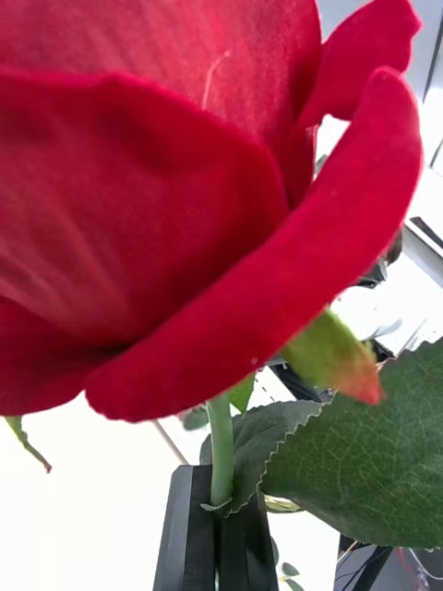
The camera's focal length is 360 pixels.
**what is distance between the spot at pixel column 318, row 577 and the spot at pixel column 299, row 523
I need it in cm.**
around 8.3 cm

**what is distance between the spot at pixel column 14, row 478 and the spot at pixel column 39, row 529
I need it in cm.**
around 5.8 cm

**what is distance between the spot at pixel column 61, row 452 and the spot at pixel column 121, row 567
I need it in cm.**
around 14.3 cm

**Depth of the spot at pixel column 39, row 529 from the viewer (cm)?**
around 36.1 cm

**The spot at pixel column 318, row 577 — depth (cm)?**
around 58.2 cm

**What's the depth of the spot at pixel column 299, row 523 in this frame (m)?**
around 0.648 m

